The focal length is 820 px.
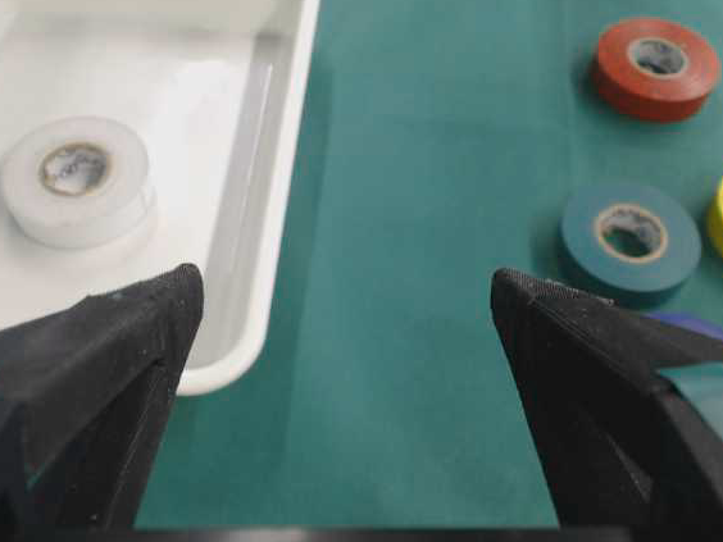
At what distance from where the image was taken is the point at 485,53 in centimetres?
52.6

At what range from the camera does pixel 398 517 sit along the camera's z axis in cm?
35.6

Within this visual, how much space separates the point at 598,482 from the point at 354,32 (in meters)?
0.448

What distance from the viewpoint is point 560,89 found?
1.677 feet

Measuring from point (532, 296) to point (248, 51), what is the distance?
413 mm

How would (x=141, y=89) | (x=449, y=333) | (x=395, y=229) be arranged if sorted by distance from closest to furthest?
(x=449, y=333) < (x=395, y=229) < (x=141, y=89)

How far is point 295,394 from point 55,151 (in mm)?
187

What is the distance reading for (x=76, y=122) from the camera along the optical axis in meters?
0.445

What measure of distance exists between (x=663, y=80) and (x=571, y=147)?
0.072 metres

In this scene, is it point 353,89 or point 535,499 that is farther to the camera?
point 353,89

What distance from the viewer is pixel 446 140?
0.482m

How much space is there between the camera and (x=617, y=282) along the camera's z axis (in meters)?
0.408

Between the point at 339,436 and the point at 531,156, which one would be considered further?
the point at 531,156

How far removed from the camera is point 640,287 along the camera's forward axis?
407 millimetres

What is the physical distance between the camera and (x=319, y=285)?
42.1 centimetres

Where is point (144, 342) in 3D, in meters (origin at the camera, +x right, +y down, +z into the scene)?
(-0.034, 0.011, 0.129)

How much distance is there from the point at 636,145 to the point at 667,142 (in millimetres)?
19

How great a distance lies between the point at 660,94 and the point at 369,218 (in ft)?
0.633

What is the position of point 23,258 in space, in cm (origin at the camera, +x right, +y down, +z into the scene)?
(-17.6, -0.7, 42.1)

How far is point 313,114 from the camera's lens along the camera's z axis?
48.9cm

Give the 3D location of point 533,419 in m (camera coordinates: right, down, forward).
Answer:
(0.030, 0.026, 0.145)

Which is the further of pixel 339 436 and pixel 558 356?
pixel 339 436

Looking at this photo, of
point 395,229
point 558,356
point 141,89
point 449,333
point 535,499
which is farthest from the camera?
point 141,89
